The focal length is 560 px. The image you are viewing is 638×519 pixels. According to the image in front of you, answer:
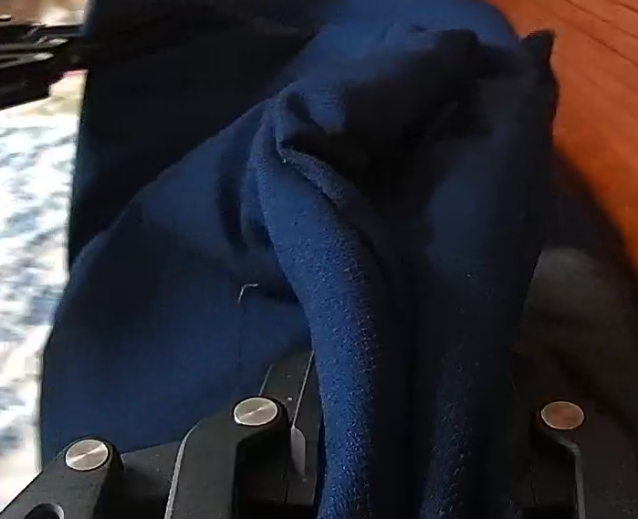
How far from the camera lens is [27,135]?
2.702 feet

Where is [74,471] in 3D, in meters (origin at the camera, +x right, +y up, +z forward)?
(-0.037, -0.032, 0.074)

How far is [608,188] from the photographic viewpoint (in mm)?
536

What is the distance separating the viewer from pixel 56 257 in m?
0.562

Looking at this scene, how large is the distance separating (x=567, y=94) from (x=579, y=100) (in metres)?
0.040

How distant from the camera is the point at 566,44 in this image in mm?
609

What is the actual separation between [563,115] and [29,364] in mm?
652

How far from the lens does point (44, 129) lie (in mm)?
841

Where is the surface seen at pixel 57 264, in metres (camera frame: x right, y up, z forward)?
(-0.277, -0.015, 0.552)

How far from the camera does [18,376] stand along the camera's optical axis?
0.426 m

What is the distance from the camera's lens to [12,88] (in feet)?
0.624

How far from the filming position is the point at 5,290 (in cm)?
51.5

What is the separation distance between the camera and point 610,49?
0.505 meters

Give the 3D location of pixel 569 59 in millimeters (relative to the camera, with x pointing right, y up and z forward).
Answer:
(304, 239, 607)
